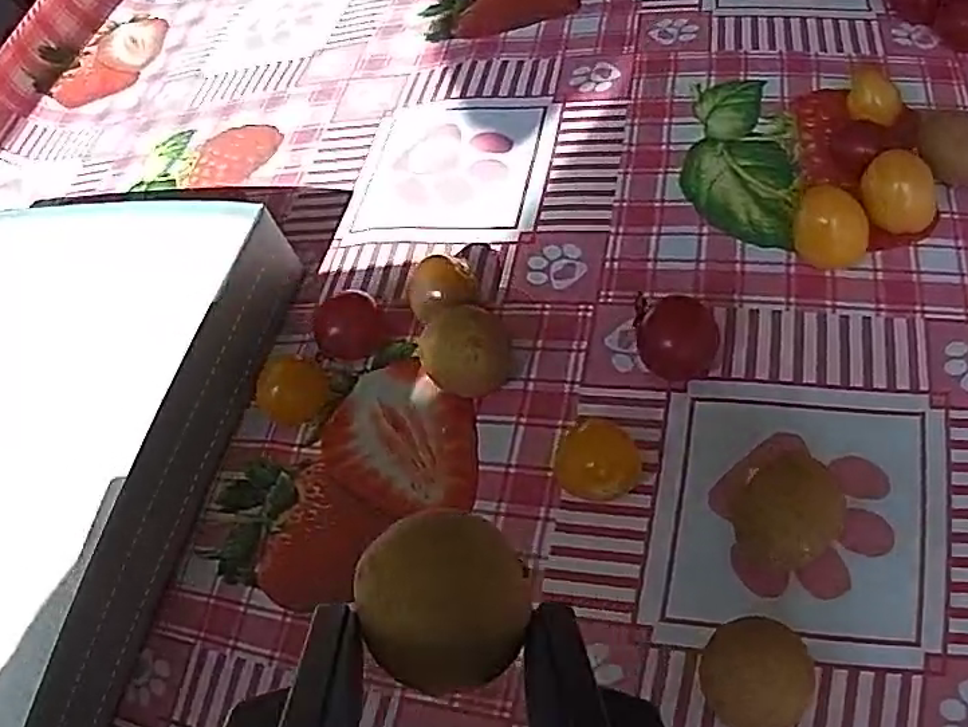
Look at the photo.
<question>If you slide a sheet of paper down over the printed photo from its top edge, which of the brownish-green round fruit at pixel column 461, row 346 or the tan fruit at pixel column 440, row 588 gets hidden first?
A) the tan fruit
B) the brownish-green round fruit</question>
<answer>B) the brownish-green round fruit</answer>
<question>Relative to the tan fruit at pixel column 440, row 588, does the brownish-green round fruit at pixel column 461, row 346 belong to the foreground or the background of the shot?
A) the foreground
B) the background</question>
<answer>B) the background</answer>
